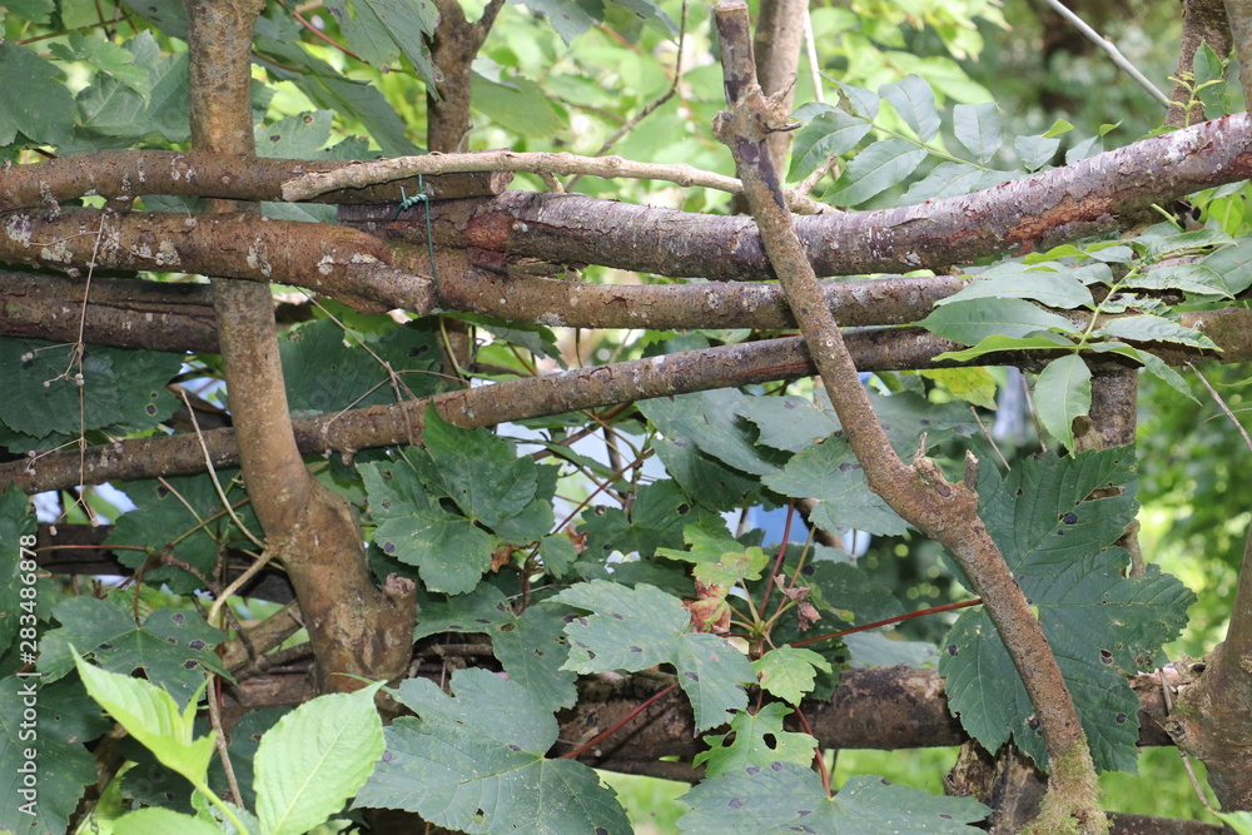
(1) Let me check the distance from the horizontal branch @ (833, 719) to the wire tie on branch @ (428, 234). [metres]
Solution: approximately 0.373 m
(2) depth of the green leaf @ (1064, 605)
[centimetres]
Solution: approximately 76.3 cm
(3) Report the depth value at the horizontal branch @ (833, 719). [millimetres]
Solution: approximately 839 mm
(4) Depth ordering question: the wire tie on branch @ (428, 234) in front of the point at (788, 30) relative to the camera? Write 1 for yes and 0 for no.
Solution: 1
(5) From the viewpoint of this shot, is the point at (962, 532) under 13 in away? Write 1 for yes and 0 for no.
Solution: 0
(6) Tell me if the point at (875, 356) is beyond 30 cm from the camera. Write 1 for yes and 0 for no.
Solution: 1
